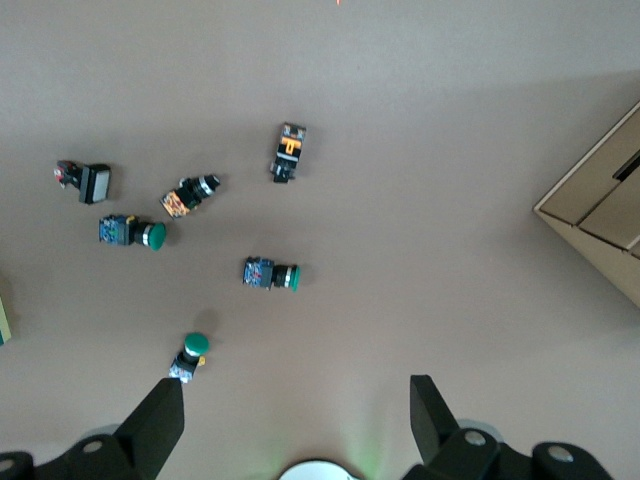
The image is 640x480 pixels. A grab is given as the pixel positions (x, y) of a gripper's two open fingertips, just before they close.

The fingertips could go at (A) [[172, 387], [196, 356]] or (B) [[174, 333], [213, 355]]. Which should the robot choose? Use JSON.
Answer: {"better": "B", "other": "finger_hits_object"}

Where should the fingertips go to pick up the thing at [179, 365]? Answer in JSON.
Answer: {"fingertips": [[176, 344], [212, 360]]}

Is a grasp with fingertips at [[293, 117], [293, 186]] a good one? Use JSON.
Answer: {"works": true}

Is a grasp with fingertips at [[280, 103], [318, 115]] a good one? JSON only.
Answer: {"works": false, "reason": "misses"}

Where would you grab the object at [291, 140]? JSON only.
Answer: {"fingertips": [[270, 149], [306, 159]]}

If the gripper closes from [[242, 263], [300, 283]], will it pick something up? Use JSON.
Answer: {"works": true}

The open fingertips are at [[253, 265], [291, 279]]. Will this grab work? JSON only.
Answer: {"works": false, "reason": "too_narrow"}

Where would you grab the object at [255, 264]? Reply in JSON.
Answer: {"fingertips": [[263, 295], [281, 250]]}

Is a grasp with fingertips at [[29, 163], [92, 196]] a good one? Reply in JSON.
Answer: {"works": false, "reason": "finger_hits_object"}

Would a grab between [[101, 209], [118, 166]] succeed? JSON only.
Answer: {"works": false, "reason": "slips"}

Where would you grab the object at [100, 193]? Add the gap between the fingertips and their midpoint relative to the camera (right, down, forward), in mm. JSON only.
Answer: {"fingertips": [[53, 160], [116, 190]], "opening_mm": 85, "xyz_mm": [-313, -87, 507]}

